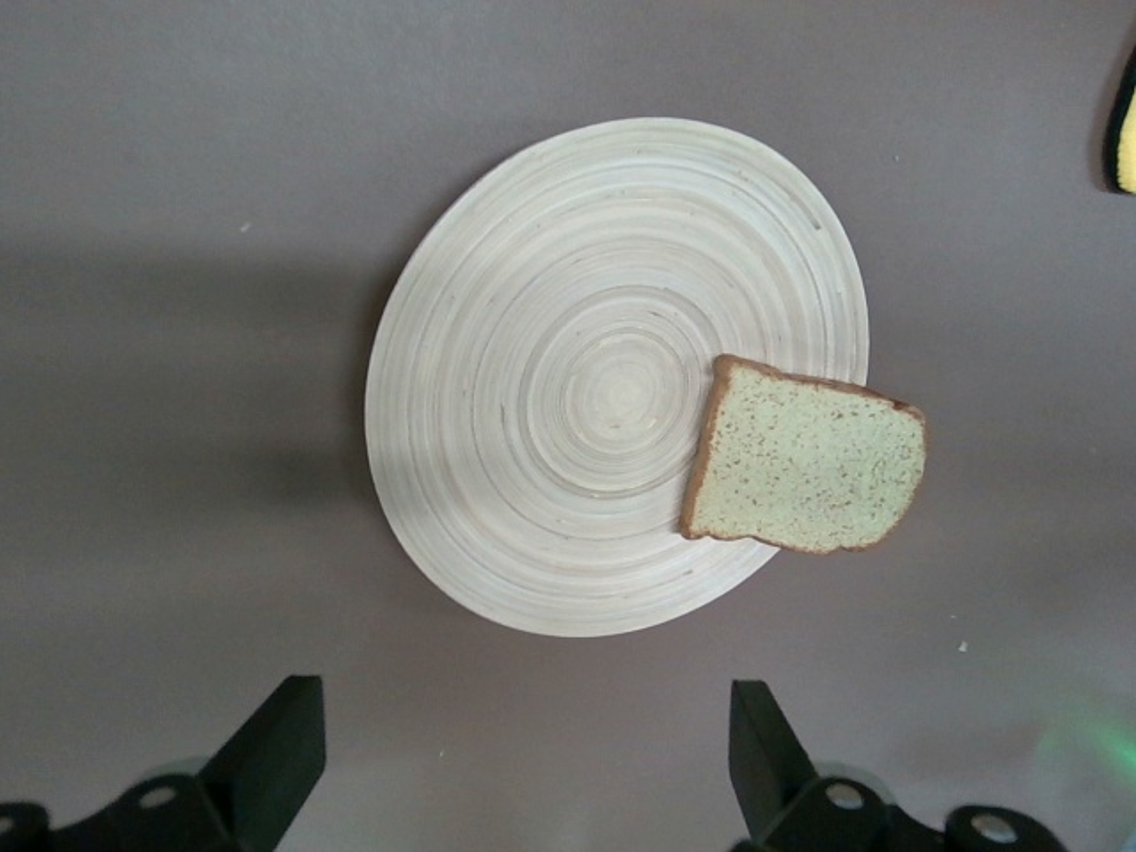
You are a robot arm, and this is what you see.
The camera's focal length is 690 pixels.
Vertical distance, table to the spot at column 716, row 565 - 3 cm
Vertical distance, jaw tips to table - 23 cm
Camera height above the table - 36 cm
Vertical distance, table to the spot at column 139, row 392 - 0 cm
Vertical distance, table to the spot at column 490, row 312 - 2 cm
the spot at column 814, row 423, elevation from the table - 5 cm
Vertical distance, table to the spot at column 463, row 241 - 4 cm
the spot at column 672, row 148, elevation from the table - 4 cm
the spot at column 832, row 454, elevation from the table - 5 cm
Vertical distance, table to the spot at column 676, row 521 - 2 cm
